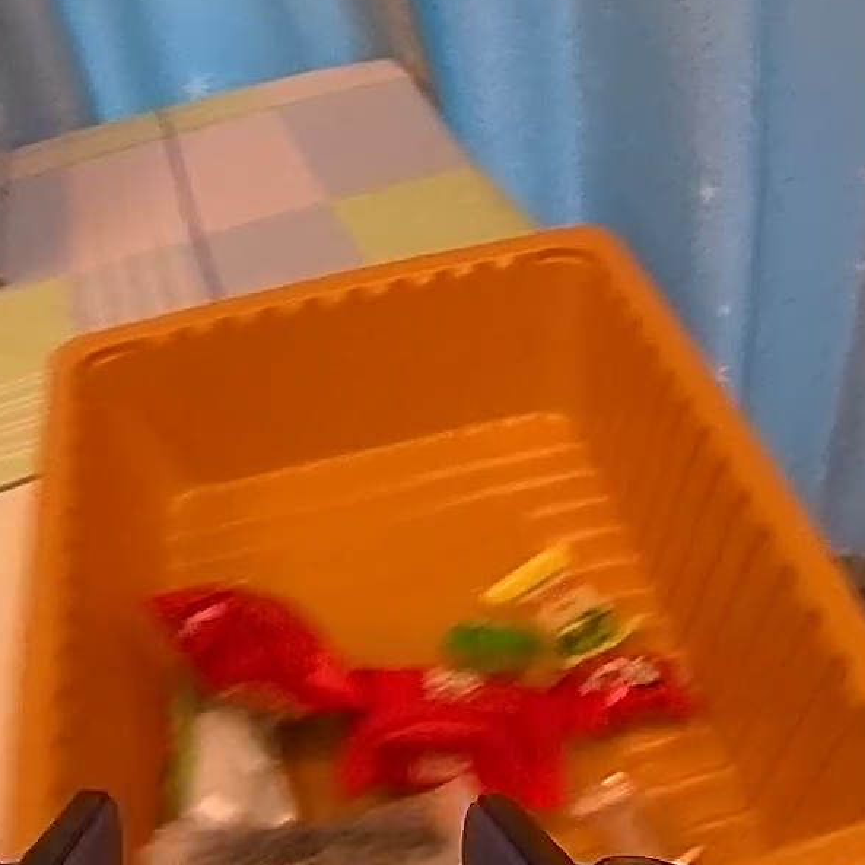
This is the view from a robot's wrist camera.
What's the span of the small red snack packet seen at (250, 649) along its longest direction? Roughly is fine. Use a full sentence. Judging from the image, the small red snack packet seen at (250, 649) is about 6 cm long.
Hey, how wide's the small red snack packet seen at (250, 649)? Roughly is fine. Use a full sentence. The breadth of the small red snack packet seen at (250, 649) is about 3 cm.
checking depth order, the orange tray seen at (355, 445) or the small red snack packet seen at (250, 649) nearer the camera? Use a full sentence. In the comparison between the orange tray seen at (355, 445) and the small red snack packet seen at (250, 649), the closer to the camera is the small red snack packet.
